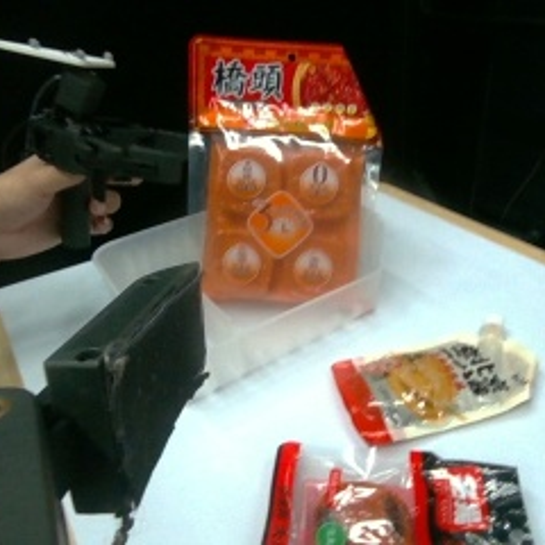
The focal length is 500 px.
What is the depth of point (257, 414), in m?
0.382
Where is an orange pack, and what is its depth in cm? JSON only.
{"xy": [287, 146], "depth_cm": 46.1}
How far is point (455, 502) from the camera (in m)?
0.301
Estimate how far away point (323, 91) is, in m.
0.463
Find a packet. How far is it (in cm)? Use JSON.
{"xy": [416, 391], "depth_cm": 37.2}
